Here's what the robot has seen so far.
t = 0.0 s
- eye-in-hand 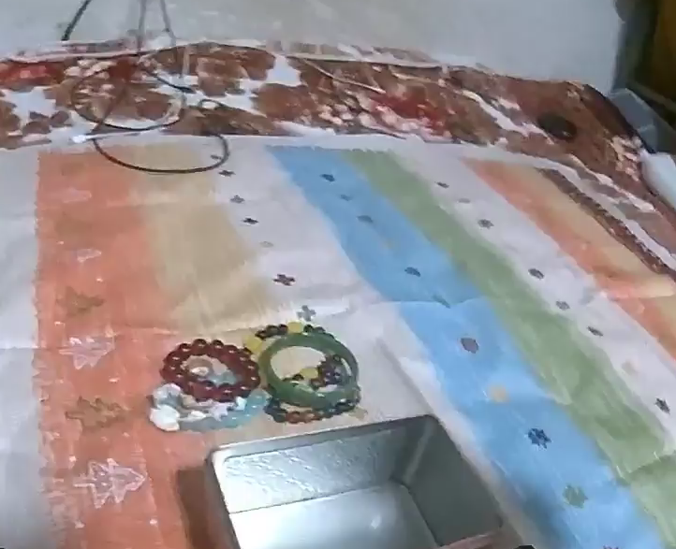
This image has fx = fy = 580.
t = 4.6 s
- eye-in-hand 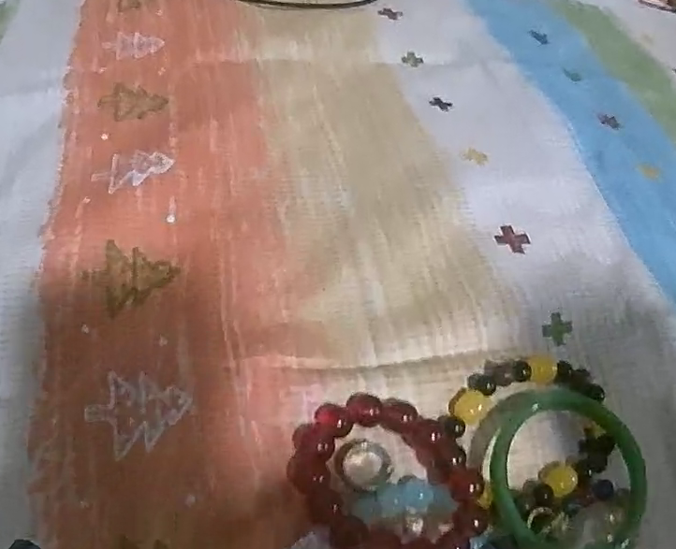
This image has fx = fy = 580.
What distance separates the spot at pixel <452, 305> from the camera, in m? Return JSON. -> {"value_m": 0.258}
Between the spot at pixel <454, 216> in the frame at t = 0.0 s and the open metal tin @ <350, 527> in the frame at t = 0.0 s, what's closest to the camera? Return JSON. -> {"value": "open metal tin @ <350, 527> in the frame at t = 0.0 s"}
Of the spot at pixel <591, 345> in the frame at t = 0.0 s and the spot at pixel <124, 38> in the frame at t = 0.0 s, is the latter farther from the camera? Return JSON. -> {"value": true}
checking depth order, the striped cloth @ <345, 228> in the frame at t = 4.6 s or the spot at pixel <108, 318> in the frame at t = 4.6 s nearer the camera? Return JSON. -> {"value": "spot at pixel <108, 318> in the frame at t = 4.6 s"}
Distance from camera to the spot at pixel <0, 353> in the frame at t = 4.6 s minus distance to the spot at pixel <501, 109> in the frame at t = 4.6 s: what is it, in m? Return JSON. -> {"value_m": -0.158}
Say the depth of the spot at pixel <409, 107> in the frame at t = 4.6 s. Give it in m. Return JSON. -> {"value_m": 0.347}
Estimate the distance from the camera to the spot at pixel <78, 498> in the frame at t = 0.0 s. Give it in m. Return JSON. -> {"value_m": 0.290}
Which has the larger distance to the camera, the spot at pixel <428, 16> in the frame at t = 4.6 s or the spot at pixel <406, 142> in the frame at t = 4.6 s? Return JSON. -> {"value": "spot at pixel <428, 16> in the frame at t = 4.6 s"}
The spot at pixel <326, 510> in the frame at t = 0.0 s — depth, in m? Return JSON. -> {"value_m": 0.328}
